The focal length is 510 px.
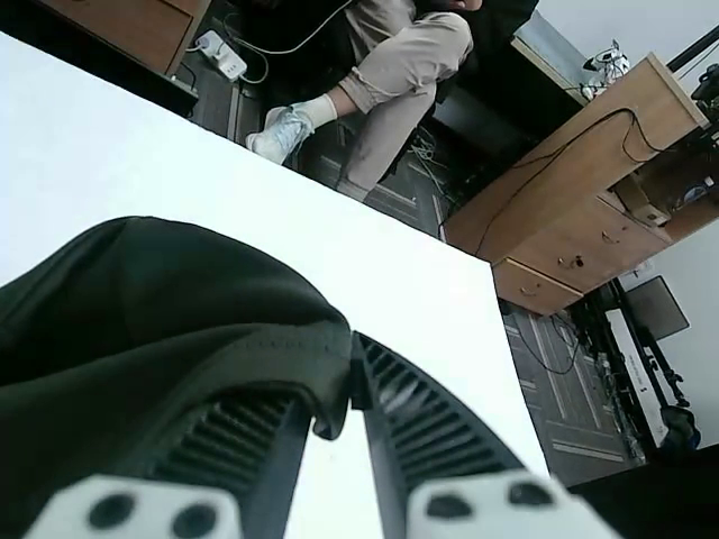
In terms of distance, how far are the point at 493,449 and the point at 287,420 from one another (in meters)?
0.039

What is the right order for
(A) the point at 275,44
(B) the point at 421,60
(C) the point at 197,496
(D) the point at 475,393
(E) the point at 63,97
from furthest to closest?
(A) the point at 275,44 > (B) the point at 421,60 > (D) the point at 475,393 > (E) the point at 63,97 > (C) the point at 197,496

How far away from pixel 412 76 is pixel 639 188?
1060mm

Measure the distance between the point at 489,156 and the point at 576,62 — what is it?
599mm

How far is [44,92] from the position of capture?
37.0 cm

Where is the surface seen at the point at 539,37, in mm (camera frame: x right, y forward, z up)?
(670, 2001, 914)

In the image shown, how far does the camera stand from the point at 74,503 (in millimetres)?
70

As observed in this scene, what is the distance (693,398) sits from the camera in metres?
2.369

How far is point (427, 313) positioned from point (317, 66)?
1.365 m

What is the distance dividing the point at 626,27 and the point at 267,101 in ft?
5.160

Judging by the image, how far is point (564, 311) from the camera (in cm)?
259.8

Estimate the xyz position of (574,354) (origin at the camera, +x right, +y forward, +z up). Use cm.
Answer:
(97.8, 242.2, -40.2)

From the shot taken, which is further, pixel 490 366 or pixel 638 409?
pixel 638 409

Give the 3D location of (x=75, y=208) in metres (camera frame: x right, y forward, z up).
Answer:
(-0.195, 0.338, 0.041)

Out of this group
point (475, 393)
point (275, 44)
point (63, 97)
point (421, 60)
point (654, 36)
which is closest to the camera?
point (63, 97)

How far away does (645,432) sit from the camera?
2358mm

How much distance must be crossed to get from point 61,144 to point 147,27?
84.5cm

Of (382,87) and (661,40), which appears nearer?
(382,87)

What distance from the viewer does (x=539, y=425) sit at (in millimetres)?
1953

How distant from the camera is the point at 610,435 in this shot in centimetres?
222.7

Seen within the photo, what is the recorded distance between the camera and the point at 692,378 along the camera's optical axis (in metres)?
2.399

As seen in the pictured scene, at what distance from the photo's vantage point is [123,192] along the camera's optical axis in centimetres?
36.6

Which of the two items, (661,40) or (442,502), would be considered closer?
(442,502)
